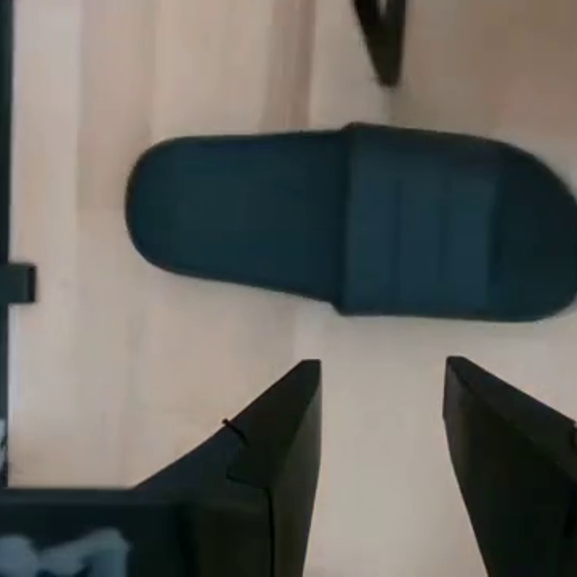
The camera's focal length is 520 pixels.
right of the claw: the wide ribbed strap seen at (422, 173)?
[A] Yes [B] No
[A]
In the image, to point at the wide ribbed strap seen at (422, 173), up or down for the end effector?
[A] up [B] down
[A]
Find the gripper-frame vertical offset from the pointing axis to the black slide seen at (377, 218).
Up: 0.3cm
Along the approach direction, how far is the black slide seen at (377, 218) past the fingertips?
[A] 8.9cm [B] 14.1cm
[B]
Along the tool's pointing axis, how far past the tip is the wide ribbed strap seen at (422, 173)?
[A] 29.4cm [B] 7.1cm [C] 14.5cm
[C]
